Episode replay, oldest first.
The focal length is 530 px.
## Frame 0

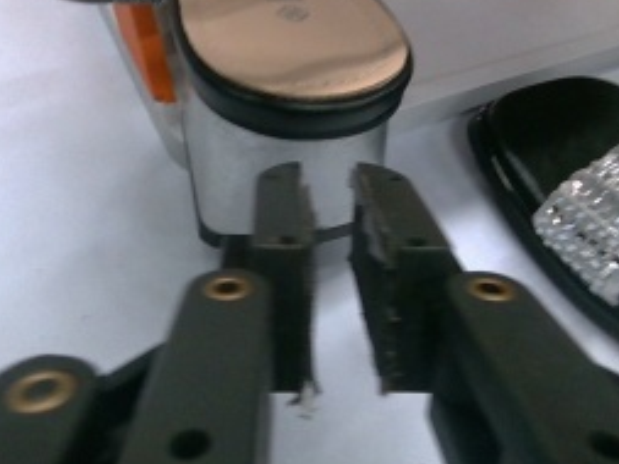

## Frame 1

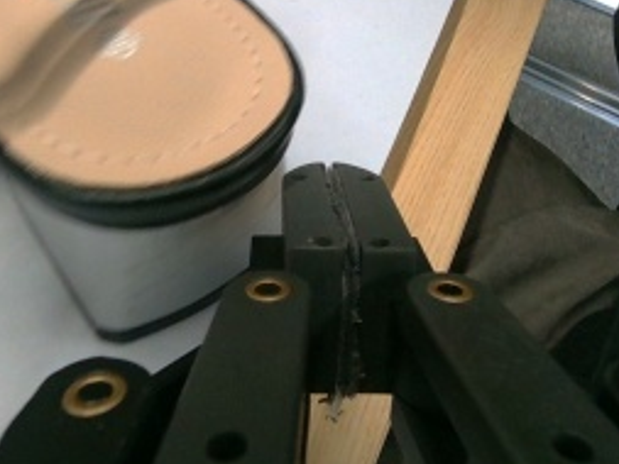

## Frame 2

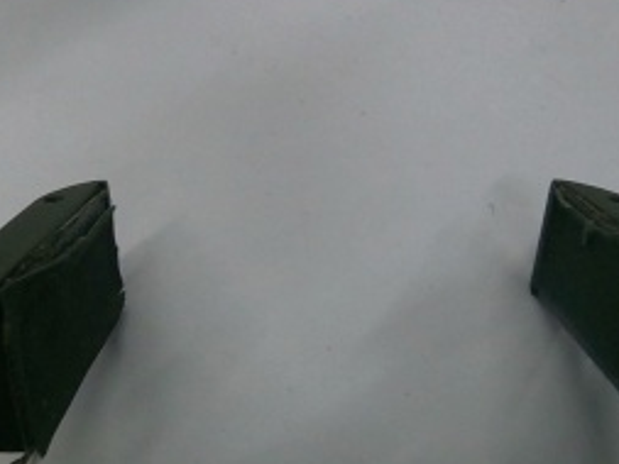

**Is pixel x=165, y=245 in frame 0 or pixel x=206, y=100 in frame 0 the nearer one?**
pixel x=206, y=100 in frame 0

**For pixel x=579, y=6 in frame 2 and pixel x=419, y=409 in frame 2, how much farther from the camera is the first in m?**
0.041

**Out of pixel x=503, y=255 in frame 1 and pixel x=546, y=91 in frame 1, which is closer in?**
pixel x=503, y=255 in frame 1

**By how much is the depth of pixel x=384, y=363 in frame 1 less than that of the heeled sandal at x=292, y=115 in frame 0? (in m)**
0.032

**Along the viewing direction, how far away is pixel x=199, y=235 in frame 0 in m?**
0.152

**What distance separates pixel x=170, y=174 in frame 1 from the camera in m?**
0.084

